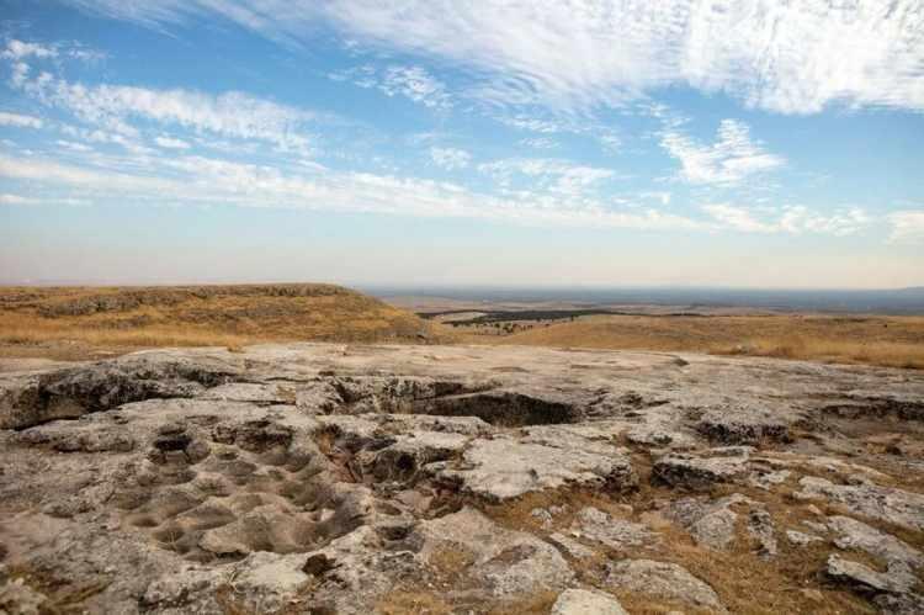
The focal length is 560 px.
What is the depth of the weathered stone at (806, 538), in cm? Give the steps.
Endpoints: (785, 532), (822, 540)
Real size ≈ 38.4 cm
Size in the image = √((822 - 785)² + (540 - 532)²) = 38 px
Depth = focal length × real size / size in the image = 560 × 38.4 / 38 = 565.9 cm
